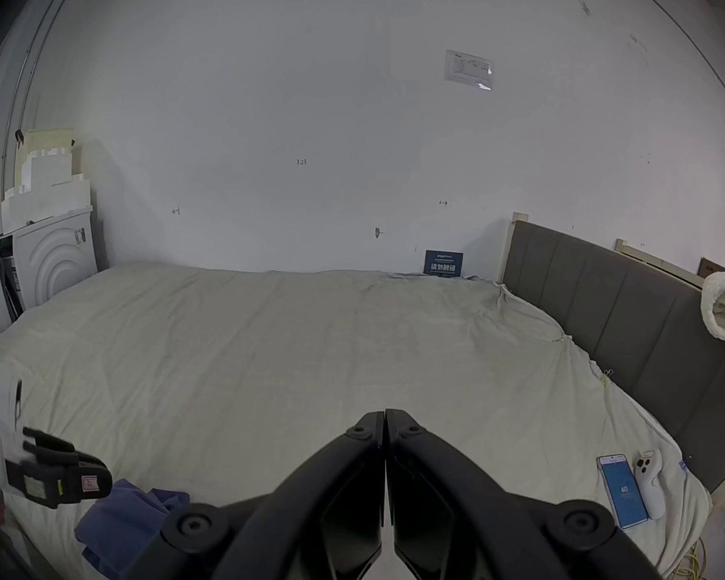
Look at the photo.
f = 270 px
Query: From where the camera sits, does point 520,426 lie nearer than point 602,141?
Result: yes
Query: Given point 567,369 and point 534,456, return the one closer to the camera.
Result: Point 534,456, it seems.
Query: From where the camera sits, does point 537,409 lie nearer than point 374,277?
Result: yes
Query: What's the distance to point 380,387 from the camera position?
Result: Looks like 496 mm.
